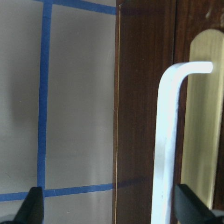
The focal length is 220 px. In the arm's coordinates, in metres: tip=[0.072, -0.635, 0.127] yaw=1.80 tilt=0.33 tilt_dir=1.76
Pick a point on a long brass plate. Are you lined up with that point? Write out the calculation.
Long brass plate: pixel (206, 116)
Spot straight below the gripper: (68, 145)
Error right in the picture ≈ 0.062 m
Error up in the picture ≈ 0.054 m
Picture right, in the arm's axes = (cos(yaw), sin(yaw)) = (cos(1.80), sin(1.80)) = (-0.227, 0.974)
Picture up, in the arm's axes = (-sin(yaw), cos(yaw)) = (-0.974, -0.227)
Move = error right * picture right + error up * picture up = 0.062 * (-0.227, 0.974) + 0.054 * (-0.974, -0.227) = (-0.067, 0.048) m
Target = tip + move = (0.072, -0.635) + (-0.067, 0.048) = (0.005, -0.587) m
Length of the move = sqrt((-0.067)^2 + 0.048^2) = 0.082 m
Lined up (within 0.02 m)? 0.082 >= 0.02, so no
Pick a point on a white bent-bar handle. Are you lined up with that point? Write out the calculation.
White bent-bar handle: pixel (166, 139)
Spot straight below the gripper: (68, 145)
Error right in the picture ≈ 0.033 m
Error up in the picture ≈ 0.041 m
Picture right, in the arm's axes = (cos(yaw), sin(yaw)) = (cos(1.80), sin(1.80)) = (-0.227, 0.974)
Picture up, in the arm's axes = (-sin(yaw), cos(yaw)) = (-0.974, -0.227)
Move = error right * picture right + error up * picture up = 0.033 * (-0.227, 0.974) + 0.041 * (-0.974, -0.227) = (-0.047, 0.023) m
Target = tip + move = (0.072, -0.635) + (-0.047, 0.023) = (0.025, -0.612) m
Length of the move = sqrt((-0.047)^2 + 0.023^2) = 0.052 m
Lined up (within 0.02 m)? 0.052 >= 0.02, so no
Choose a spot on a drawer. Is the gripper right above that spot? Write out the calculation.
Drawer: pixel (201, 14)
Spot straight below the gripper: (68, 145)
Error right in the picture ≈ 0.066 m
Error up in the picture ≈ 0.124 m
Picture right, in the arm's axes = (cos(yaw), sin(yaw)) = (cos(1.80), sin(1.80)) = (-0.227, 0.974)
Picture up, in the arm's axes = (-sin(yaw), cos(yaw)) = (-0.974, -0.227)
Move = error right * picture right + error up * picture up = 0.066 * (-0.227, 0.974) + 0.124 * (-0.974, -0.227) = (-0.136, 0.036) m
Target = tip + move = (0.072, -0.635) + (-0.136, 0.036) = (-0.064, -0.599) m
Length of the move = sqrt((-0.136)^2 + 0.036^2) = 0.141 m
Lined up (within 0.02 m)? 0.141 >= 0.02, so no
